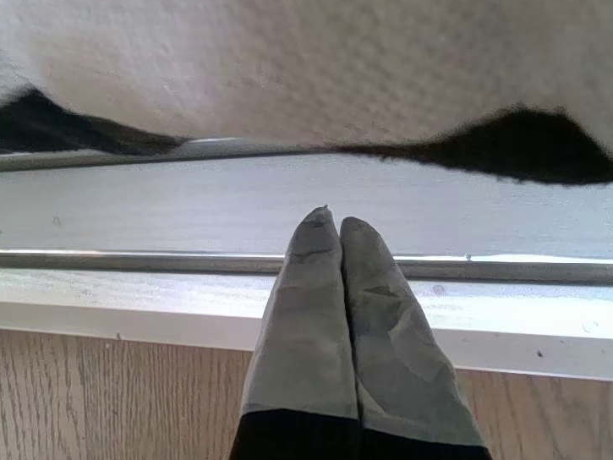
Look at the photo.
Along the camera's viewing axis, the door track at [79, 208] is 0.20 m out.
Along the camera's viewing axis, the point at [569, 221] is 0.15 m out.
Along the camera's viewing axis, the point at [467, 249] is 0.16 m out.
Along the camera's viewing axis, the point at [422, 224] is 0.16 m out.
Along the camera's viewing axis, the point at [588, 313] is 0.15 m out.
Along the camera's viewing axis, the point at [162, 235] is 0.19 m out.
